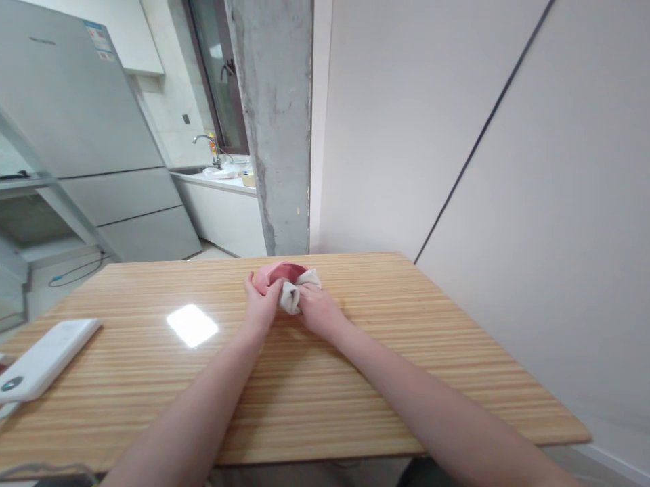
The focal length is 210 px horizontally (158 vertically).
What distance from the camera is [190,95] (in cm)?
151.3

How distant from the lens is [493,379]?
13.68 inches

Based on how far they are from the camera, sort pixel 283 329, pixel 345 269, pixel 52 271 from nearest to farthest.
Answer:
pixel 283 329 → pixel 345 269 → pixel 52 271

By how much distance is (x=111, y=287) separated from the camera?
0.48 meters

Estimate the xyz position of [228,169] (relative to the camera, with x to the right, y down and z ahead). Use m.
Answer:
(-0.585, -0.592, 1.180)

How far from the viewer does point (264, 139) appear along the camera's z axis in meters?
0.64

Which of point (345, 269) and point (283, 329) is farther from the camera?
point (345, 269)

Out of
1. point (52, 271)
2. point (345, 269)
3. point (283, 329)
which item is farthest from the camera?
point (52, 271)

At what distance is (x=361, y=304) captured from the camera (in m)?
0.46

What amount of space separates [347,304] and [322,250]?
0.47 metres

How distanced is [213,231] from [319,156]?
1287 millimetres

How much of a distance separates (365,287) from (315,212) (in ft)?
1.37

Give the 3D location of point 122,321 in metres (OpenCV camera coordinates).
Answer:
(-0.430, 0.221, 0.386)

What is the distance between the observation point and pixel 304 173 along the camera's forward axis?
2.077ft

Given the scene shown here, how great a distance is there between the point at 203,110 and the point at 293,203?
1758mm

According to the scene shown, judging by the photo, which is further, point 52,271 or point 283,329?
point 52,271

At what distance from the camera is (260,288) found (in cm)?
37.3

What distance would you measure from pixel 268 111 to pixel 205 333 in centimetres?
77.0

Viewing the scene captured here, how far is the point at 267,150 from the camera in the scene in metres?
0.66

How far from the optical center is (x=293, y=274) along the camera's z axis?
0.44 m

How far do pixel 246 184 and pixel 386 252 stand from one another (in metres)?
0.78

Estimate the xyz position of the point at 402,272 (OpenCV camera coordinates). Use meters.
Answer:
(0.190, 0.097, 0.566)
